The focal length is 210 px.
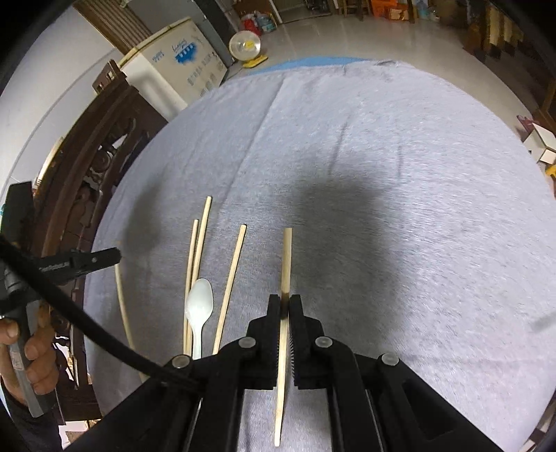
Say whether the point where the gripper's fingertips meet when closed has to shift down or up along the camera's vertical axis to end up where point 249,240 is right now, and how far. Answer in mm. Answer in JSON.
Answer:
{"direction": "up", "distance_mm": 41}

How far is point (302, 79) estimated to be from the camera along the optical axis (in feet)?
0.896

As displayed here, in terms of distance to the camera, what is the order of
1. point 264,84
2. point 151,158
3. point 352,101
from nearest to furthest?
point 352,101, point 264,84, point 151,158

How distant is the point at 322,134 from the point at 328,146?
22 millimetres

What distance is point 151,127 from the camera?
0.544 m

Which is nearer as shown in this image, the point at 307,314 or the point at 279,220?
the point at 307,314

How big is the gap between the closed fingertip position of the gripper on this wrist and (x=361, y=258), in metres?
0.078

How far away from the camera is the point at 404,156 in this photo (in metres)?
0.178

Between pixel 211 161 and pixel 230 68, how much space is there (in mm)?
2472

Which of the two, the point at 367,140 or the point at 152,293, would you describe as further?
the point at 152,293

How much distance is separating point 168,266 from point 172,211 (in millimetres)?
81

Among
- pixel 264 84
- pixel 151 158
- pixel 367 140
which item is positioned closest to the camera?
pixel 367 140

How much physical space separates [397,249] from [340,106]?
0.195m

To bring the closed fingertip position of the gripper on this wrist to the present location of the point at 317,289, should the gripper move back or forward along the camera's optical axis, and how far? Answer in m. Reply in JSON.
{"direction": "forward", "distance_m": 0.041}

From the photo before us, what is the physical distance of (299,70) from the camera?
0.286m

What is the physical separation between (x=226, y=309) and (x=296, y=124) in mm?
229

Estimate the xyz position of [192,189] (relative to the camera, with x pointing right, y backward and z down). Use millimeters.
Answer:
(-121, -265, -75)

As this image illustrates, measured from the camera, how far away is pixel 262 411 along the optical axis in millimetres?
148

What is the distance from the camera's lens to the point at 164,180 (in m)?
0.303

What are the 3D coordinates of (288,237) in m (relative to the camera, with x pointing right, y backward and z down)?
(0.005, -0.159, -0.005)

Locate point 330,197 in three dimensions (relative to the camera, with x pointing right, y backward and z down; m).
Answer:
(0.046, -0.192, -0.044)

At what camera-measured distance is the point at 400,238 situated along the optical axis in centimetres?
15.9

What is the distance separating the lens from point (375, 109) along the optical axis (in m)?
0.207

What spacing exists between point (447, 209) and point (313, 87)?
0.254 m

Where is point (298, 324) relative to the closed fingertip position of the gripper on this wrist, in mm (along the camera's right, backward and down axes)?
(6, 41, -2)

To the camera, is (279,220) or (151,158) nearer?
(279,220)

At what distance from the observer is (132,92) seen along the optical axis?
1.402 ft
